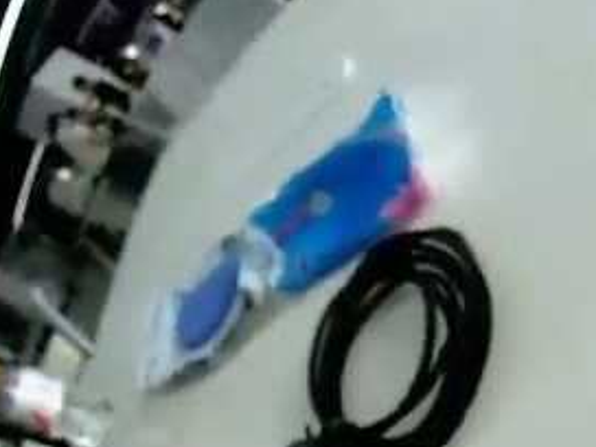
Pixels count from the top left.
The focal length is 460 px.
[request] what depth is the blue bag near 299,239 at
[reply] roughly 0.306 m
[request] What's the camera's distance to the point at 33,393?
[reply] roughly 0.411 m
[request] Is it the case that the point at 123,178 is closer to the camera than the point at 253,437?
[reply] no
